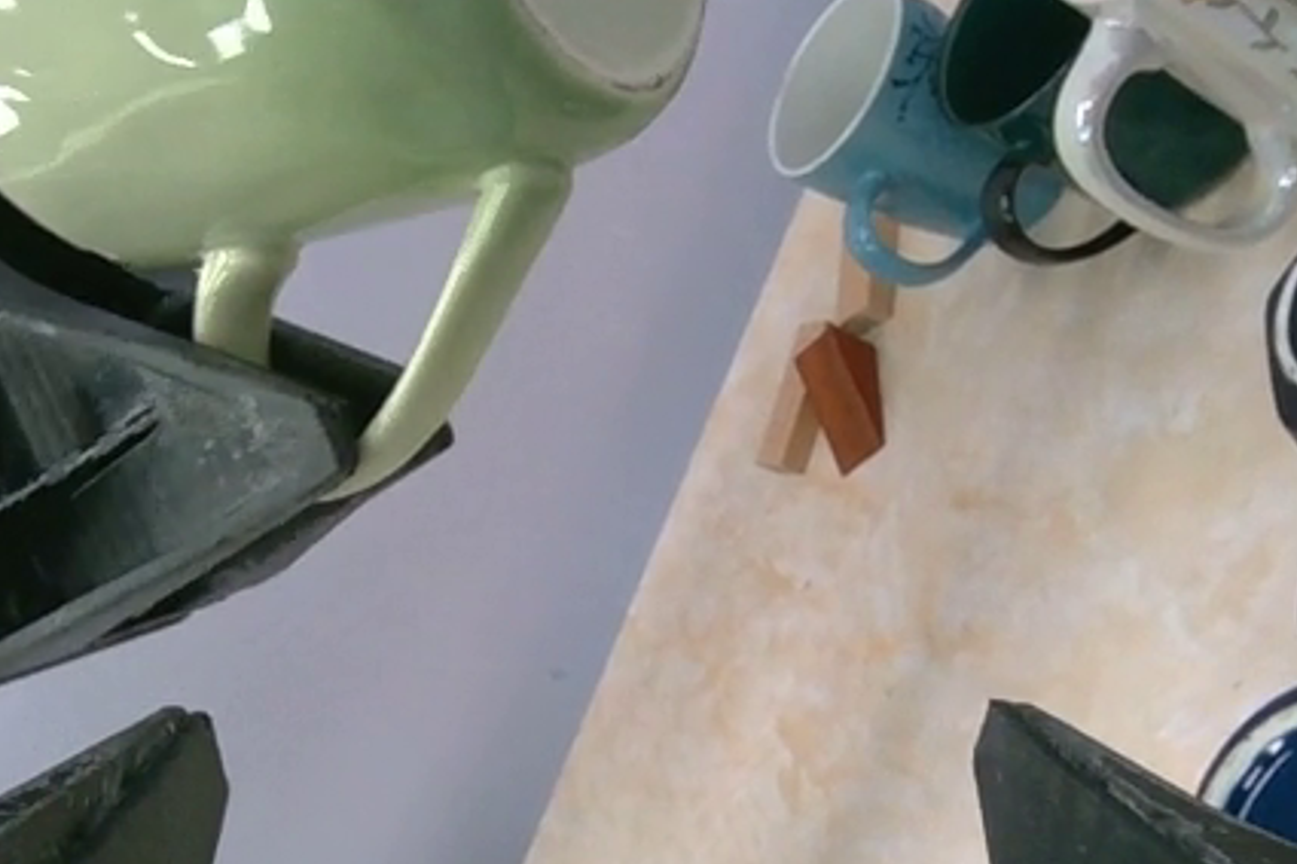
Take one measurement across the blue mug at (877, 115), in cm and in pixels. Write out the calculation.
True span ≈ 11.3 cm
Endpoints: (815, 28), (975, 251)
Span in the image = sqrt((975 - 815)^2 + (251 - 28)^2) = 274 px
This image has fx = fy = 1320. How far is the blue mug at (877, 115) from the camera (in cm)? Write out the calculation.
Depth = focal length * true span / span in the image = 1320 * 11.3 / 274 = 54.4 cm
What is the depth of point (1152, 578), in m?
0.437
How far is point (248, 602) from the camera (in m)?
0.742
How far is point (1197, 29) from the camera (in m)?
0.359
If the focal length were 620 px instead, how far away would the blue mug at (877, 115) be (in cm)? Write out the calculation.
Depth = focal length * true span / span in the image = 620 * 11.3 / 274 = 25.6 cm
